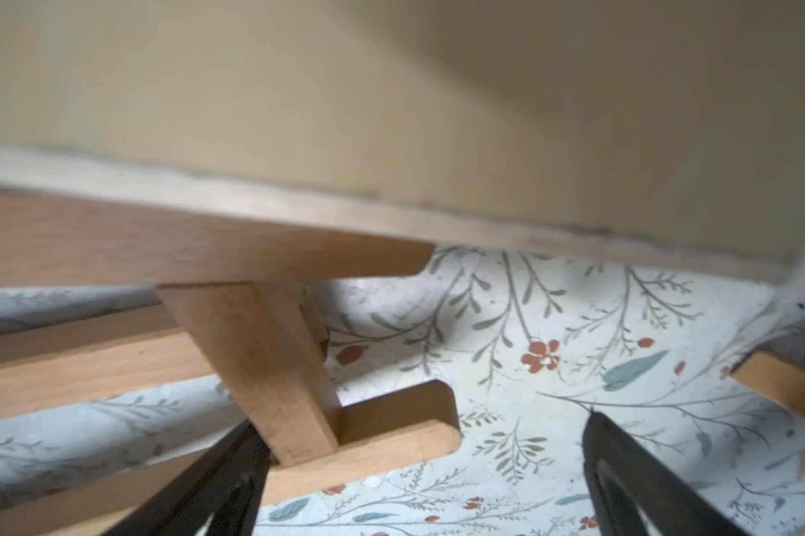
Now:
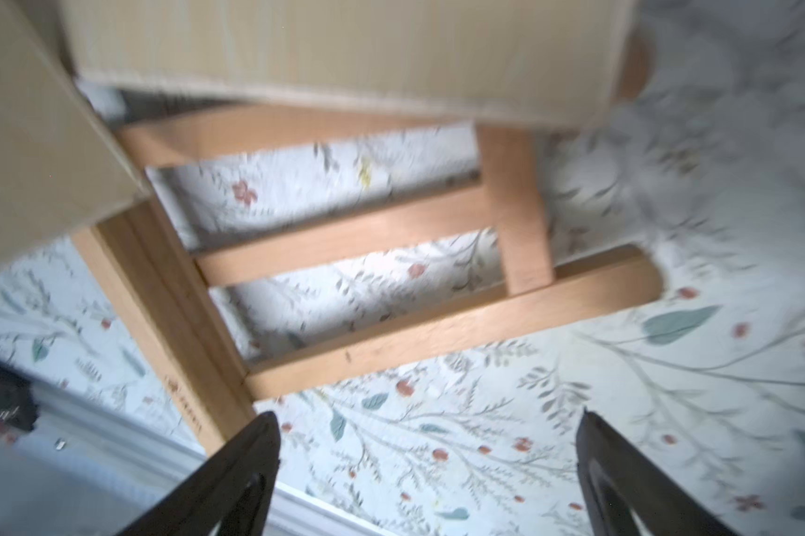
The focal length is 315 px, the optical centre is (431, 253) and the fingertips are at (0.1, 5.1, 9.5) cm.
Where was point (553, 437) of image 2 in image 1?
[505, 489]
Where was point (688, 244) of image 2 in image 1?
[654, 299]
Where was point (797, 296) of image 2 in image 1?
[726, 334]
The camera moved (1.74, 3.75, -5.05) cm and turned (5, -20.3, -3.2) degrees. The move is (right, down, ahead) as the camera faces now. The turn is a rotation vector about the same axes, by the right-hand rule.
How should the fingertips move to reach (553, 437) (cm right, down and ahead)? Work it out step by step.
Same point in image 1: (505, 489)
Lens distortion: small
Corrected for the turn = (505, 489) rotated by (-5, 20.3, 3.2) degrees = (634, 589)
Shift in y = 589 - 437 = 152 px
Pixels from centre = 589 - 253 = 336 px
Depth = (focal length * move down - pixels from centre * move ahead) / shift = (315 * 3.75 - 336 * (-5.05)) / 152 = (1181.25 - (-1696.8)) / 152 = 2878.05 / 152 = 18.9 cm
Right of the camera: about 7.3 cm
Down from the camera: about 10.4 cm
Offset = (right, down, depth) - fingertips = (7.3, 10.4, 18.9) - (0.1, 5.1, 9.5) = (7.2, 5.3, 9.4) cm
Would the fingertips close on that exact spot? no
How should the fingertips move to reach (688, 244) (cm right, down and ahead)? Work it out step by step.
Same point in image 1: (654, 299)
Lens distortion: small
Corrected for the turn = (654, 299) rotated by (-5, 20.3, 3.2) degrees = (895, 378)
Shift in x = 895 - 688 = 207 px
Pixels from centre = 895 - 431 = 464 px
Depth = (focal length * move right - pixels from centre * move ahead) / shift = (315 * 1.74 - 464 * (-5.05)) / 207 = (548.1 - (-2343.2)) / 207 = 2891.3 / 207 = 14.0 cm
Right of the camera = (x - centre x) * depth / focal length = (688 - 431) * 14.0 / 315 = 11.4 cm
Down from the camera = (y - centre y) * depth / focal length = (244 - 253) * 14.0 / 315 = -0.4 cm
Offset = (right, down, depth) - fingertips = (11.4, -0.4, 14.0) - (0.1, 5.1, 9.5) = (11.3, -5.5, 4.5) cm
Would the fingertips close on that exact spot? no
